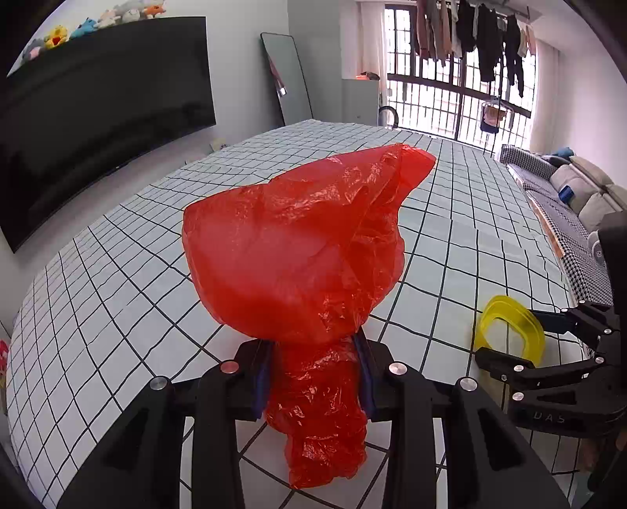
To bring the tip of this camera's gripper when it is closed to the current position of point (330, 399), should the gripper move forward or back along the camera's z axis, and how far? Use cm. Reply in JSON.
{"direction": "back", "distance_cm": 4.2}

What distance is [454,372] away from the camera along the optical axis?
143 mm

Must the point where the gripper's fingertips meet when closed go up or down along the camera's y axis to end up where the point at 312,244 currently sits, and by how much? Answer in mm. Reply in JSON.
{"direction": "up", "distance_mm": 41}

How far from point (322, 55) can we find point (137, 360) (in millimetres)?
2363

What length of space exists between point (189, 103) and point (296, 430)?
1.567 metres

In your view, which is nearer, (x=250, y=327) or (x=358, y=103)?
(x=250, y=327)

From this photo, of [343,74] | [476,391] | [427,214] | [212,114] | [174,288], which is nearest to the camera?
[476,391]

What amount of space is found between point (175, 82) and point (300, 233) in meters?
1.495

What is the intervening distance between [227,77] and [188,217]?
181.2cm

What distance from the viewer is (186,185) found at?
42.5 cm

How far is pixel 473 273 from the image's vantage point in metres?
0.216

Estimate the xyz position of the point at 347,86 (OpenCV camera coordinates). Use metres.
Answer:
(0.294, -1.544, 1.695)

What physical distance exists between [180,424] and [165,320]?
6.17 inches

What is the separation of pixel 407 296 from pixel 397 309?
0.060 feet

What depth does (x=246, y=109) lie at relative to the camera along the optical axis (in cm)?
151.5

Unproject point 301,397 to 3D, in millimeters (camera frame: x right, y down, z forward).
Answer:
(-5, 57, 89)

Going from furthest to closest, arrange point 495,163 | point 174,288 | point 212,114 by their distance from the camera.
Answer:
point 212,114, point 495,163, point 174,288

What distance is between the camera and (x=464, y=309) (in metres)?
0.184

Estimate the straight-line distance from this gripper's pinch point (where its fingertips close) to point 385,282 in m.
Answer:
0.055

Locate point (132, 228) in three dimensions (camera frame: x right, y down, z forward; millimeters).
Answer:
(-303, -56, 316)

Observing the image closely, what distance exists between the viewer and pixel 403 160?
0.085m

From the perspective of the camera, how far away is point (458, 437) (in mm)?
48

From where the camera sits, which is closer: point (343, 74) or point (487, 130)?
point (343, 74)

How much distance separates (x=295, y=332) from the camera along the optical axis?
0.081m

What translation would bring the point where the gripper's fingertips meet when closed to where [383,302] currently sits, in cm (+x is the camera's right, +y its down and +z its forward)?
(6.0, 0.0, 6.7)

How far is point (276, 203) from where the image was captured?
0.272ft

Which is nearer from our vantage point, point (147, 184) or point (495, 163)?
point (495, 163)
